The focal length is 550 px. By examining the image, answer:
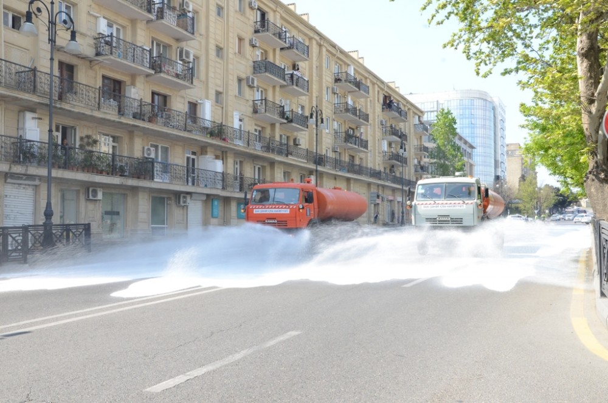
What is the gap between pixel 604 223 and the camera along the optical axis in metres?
7.77

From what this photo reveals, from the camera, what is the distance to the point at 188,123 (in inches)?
1190

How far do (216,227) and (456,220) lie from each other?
53.9 ft

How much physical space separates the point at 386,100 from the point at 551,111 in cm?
4919

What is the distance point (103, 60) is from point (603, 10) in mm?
20592

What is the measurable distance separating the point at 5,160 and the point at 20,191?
150cm

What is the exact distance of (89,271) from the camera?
14016 mm

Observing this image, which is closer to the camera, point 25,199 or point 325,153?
point 25,199

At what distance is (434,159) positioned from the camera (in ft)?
210

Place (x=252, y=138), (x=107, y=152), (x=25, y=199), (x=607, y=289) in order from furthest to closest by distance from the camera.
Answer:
(x=252, y=138), (x=107, y=152), (x=25, y=199), (x=607, y=289)

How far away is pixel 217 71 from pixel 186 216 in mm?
9238

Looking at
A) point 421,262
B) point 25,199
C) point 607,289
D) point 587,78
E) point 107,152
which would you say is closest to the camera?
point 607,289

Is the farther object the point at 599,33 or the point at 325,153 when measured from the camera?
the point at 325,153

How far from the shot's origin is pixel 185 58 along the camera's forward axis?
2981 cm

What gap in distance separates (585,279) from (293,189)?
9675mm

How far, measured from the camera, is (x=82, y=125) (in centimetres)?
2438

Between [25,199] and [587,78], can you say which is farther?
[25,199]

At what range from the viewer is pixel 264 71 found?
120 ft

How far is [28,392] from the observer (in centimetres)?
405

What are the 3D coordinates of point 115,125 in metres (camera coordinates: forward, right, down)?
(25.81, -8.83, -3.55)

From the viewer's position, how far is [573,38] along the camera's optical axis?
13758 mm

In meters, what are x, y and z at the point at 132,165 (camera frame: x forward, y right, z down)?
(26.17, -8.14, -1.69)

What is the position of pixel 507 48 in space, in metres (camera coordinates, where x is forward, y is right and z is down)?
(13.56, 5.02, -3.77)
